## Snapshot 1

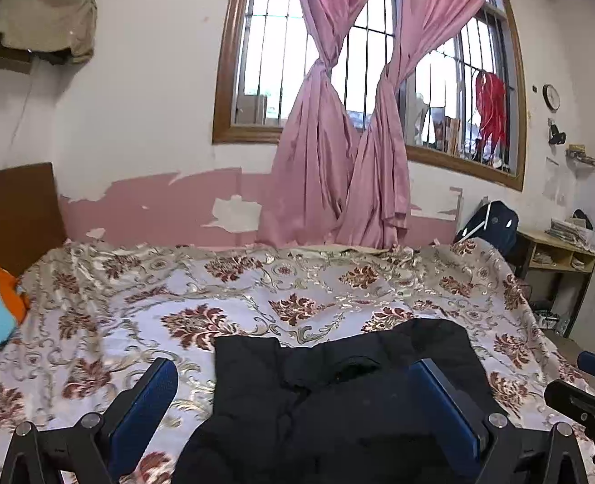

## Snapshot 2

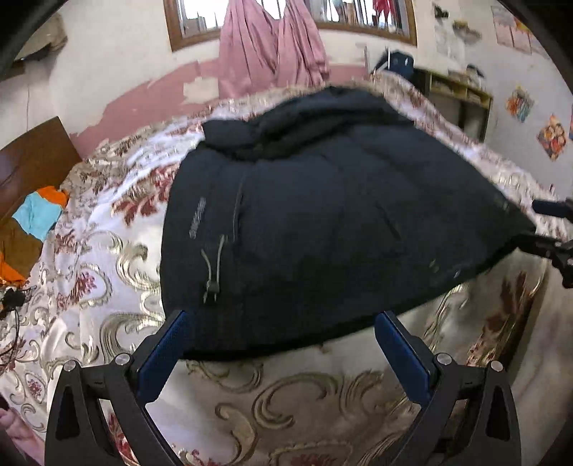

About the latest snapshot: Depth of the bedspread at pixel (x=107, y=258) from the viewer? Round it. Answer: 0.20 m
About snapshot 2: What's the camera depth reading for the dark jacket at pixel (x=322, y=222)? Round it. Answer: 0.18 m
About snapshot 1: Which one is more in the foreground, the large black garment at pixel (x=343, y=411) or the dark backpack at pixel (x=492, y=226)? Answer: the large black garment
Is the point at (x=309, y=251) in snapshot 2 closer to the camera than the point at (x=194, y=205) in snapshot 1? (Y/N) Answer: Y
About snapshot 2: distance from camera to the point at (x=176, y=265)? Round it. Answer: 0.18 m
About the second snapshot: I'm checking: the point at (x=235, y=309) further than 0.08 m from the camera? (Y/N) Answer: Y
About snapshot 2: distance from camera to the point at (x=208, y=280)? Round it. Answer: 0.17 m
